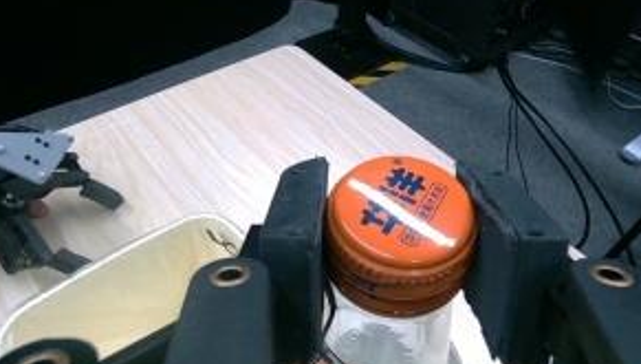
How far off is the surface at (485, 78) from whoever took this picture, in cm? -> Approximately 183 centimeters.
Camera-to-surface at (287, 153) range, in cm? -> About 61 centimeters.
How far off is the surface at (109, 76) from whoever took this picture, in cm? -> 134 centimeters, roughly.
What's the depth to the surface at (598, 155), in cm? -> 157 centimeters or so.
